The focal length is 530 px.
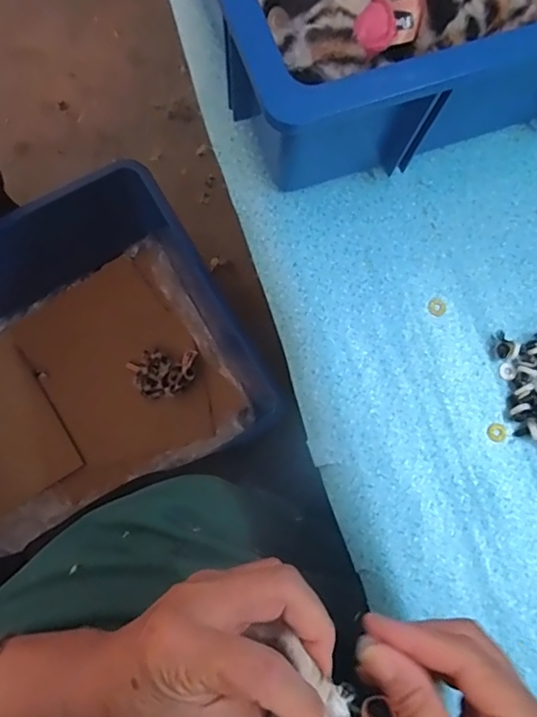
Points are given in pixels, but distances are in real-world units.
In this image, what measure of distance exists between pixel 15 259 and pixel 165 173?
394 millimetres

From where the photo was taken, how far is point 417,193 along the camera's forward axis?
370mm

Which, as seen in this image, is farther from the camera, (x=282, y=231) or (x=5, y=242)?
(x=5, y=242)

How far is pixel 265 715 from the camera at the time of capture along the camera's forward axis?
24.1 centimetres

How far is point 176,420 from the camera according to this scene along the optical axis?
1.06 metres

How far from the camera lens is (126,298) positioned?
1076 millimetres

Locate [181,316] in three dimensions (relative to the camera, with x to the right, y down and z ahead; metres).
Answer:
(-0.175, -0.084, 1.074)

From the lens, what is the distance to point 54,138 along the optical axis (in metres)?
1.16

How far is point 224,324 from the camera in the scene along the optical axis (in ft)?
3.38

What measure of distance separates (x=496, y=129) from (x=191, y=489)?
1.182ft

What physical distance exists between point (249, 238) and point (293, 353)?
87 mm

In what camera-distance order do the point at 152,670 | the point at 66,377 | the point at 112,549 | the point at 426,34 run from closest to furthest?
the point at 152,670, the point at 426,34, the point at 112,549, the point at 66,377

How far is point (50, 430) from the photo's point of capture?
1039 mm

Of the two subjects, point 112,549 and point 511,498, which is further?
point 112,549

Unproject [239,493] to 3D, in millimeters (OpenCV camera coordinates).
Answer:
(-24, 113, 444)

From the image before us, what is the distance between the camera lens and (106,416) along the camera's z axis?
41.18 inches

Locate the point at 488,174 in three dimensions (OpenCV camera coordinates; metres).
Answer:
(0.154, -0.129, 0.375)

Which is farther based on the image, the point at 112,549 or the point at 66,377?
the point at 66,377

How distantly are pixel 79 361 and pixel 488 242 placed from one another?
88.0 cm

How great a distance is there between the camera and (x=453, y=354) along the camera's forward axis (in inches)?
13.78

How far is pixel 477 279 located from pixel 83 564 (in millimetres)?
351

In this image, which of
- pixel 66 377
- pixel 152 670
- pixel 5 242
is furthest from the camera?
pixel 66 377

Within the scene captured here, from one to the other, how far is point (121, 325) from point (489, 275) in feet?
2.76
